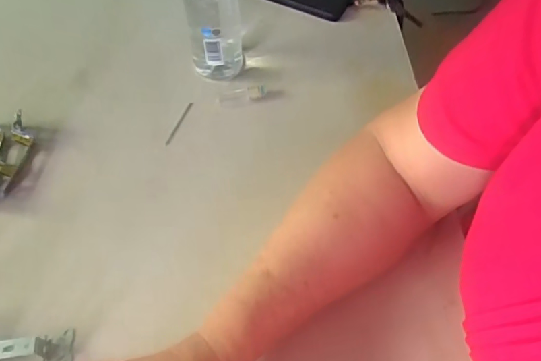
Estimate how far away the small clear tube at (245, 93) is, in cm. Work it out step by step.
Endpoints: (218, 100), (266, 90)
Actual size ≈ 5.4 cm
Apparent size = √((266 − 218)² + (100 − 90)²) = 49 px
Focal length ≈ 450 px
Depth = focal length × actual size ÷ apparent size = 450 × 5.4 ÷ 49 = 49.6 cm
